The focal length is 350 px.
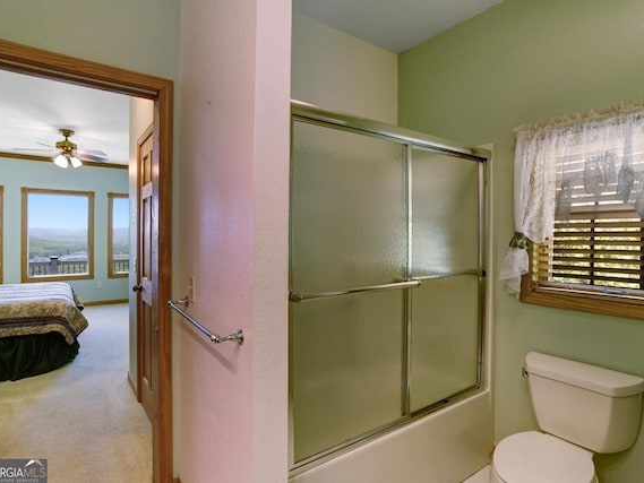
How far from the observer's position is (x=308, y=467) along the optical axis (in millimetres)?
1425

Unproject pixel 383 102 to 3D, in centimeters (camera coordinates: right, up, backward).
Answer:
(45, 103, -258)

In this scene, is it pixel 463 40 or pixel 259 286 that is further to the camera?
pixel 463 40

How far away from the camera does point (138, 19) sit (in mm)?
1669

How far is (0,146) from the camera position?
539cm

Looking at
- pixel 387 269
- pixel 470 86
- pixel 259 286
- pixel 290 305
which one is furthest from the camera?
pixel 470 86

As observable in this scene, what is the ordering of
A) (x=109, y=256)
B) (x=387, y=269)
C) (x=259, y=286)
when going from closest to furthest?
(x=259, y=286) → (x=387, y=269) → (x=109, y=256)

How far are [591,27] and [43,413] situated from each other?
13.8 feet

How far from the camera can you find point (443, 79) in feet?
7.59

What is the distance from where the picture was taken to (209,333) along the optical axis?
1254 millimetres

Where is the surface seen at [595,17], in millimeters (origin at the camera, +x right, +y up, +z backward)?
(1320, 1078, -1637)

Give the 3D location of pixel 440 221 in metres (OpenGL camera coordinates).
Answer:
(0.68, 0.12, -1.97)

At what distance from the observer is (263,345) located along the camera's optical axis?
1.05 m

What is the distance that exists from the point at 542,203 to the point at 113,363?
407cm

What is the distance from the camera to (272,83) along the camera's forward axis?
1.04m

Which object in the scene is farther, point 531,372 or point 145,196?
point 145,196

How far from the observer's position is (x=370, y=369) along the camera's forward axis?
1682 mm

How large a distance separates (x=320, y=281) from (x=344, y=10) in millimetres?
1687

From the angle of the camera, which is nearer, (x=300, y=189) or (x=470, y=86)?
(x=300, y=189)

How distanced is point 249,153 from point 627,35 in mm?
1813

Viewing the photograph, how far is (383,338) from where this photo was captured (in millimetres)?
1724

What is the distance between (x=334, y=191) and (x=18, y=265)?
659 centimetres

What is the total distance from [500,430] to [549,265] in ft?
3.44
